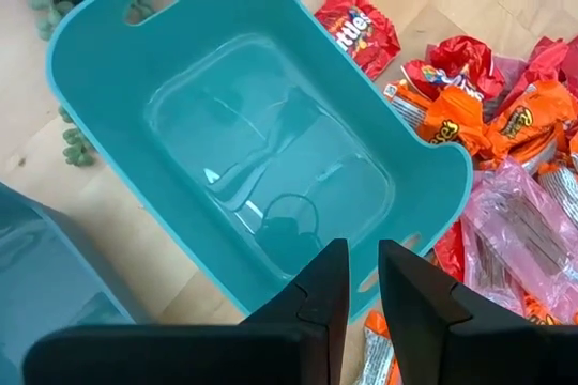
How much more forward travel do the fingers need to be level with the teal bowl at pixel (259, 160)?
0.145 m
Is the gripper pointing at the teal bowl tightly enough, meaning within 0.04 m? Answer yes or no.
no
